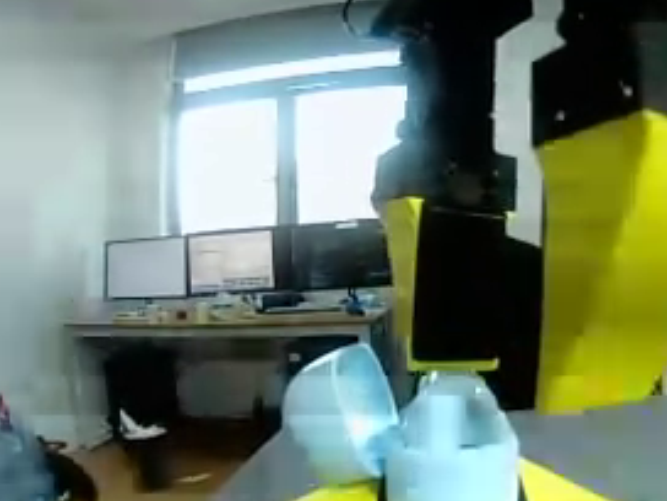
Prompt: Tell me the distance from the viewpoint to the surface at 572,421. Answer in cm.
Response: 55 centimeters

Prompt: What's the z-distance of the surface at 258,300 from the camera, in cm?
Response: 251 centimeters

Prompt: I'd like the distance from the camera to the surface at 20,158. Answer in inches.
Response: 91 inches

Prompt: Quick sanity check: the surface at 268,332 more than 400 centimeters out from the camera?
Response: no

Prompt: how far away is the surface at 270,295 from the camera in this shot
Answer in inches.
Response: 100 inches

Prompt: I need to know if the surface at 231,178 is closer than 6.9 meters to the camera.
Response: yes

